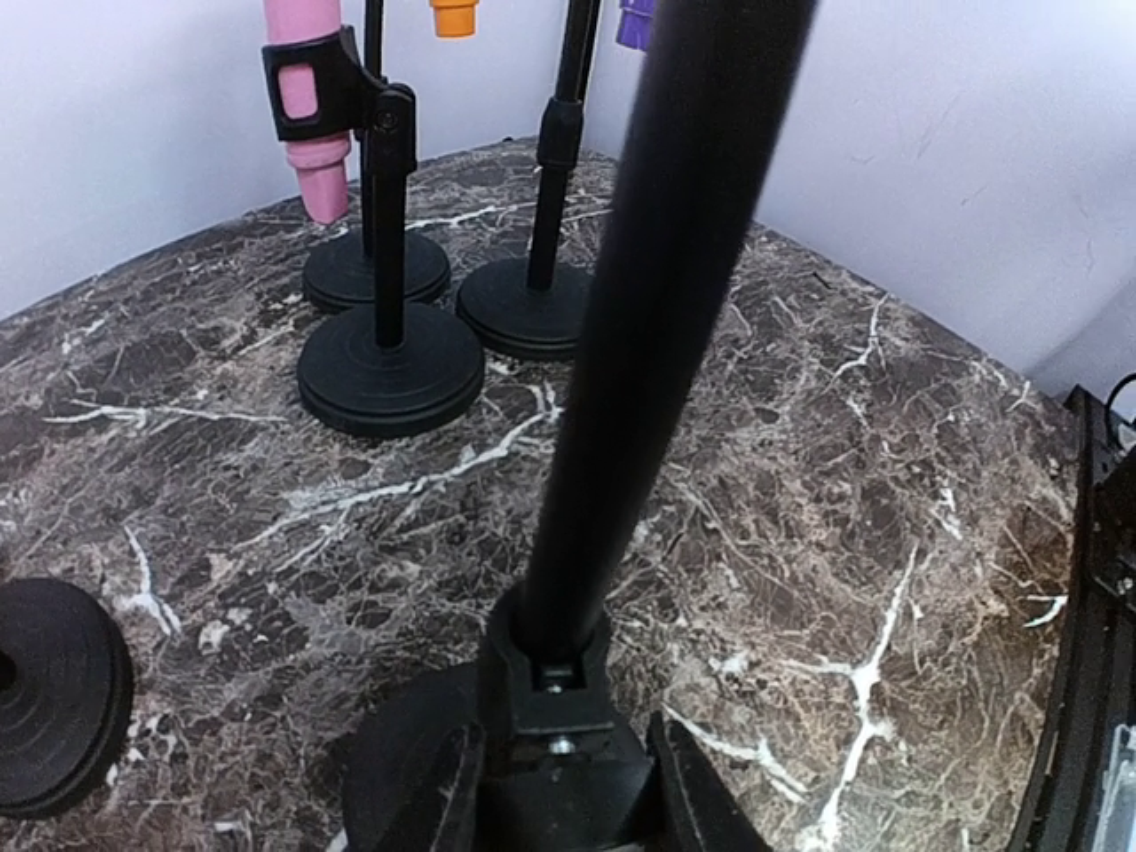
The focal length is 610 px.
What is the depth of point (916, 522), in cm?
31.6
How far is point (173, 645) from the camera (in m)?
0.213
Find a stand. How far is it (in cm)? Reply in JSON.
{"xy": [506, 753], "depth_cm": 7.7}
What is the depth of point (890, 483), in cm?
33.6
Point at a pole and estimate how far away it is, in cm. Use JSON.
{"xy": [723, 57], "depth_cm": 3.4}
